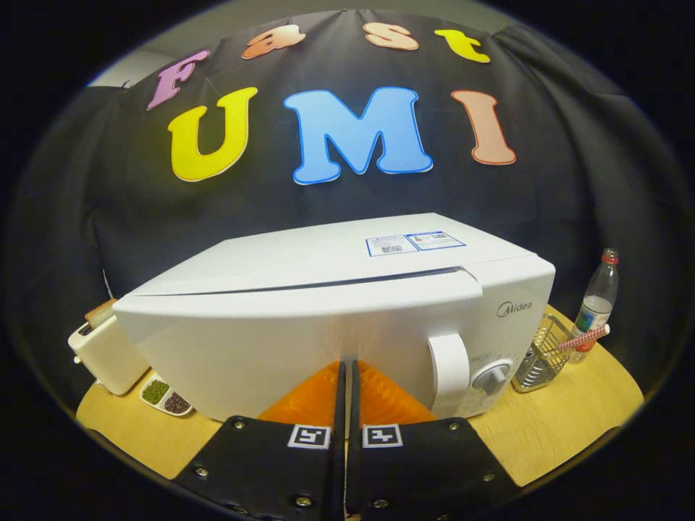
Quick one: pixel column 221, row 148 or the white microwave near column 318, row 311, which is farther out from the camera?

pixel column 221, row 148

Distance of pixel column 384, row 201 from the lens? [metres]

0.555

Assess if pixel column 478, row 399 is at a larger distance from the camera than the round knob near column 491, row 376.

Yes

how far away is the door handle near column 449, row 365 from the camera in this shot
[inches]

4.5

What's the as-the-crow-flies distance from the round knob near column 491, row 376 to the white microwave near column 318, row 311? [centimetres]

15.4

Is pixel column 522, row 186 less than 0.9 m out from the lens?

Yes

